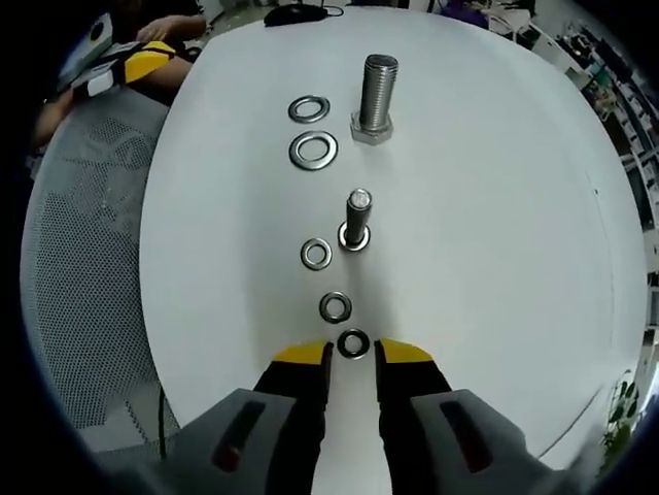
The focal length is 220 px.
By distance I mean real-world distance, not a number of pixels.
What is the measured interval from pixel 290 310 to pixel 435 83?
25.5 cm

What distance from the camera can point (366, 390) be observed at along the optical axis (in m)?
0.12

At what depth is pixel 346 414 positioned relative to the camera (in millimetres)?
112

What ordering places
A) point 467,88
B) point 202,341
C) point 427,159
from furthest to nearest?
point 467,88, point 427,159, point 202,341

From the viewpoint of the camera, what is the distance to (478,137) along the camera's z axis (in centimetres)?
15.5

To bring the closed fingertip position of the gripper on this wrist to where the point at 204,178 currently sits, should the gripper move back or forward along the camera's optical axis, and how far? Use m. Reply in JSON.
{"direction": "forward", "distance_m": 0.019}

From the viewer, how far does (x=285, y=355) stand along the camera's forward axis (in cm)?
8.5

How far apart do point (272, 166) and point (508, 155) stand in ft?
0.70

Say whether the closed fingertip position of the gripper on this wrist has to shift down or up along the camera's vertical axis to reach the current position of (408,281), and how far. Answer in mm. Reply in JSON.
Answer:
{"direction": "up", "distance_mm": 33}

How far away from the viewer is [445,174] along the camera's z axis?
0.14 metres

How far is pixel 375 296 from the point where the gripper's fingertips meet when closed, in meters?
0.03

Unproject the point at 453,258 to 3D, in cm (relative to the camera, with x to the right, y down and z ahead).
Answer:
(7.4, 0.9, 13.3)

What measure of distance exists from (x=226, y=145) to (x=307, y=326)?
0.16 meters

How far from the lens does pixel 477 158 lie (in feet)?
0.49

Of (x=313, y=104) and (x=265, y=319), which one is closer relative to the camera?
(x=265, y=319)

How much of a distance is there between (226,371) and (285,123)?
197 mm

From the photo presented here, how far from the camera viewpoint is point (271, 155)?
14.9cm

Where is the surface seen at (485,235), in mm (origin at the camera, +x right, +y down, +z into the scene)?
(104, -7, 136)

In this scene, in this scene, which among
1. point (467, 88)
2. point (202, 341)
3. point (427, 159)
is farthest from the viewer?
point (467, 88)

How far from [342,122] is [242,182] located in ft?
0.30

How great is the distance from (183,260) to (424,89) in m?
0.27

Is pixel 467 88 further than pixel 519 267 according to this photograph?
Yes

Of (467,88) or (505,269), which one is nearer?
(505,269)

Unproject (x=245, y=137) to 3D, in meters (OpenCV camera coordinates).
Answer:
(-0.083, -0.091, 0.154)

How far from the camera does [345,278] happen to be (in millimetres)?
131

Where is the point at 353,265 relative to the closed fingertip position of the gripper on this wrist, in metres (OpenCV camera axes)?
(-0.005, -0.043, 0.005)

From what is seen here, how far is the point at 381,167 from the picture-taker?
0.15 meters
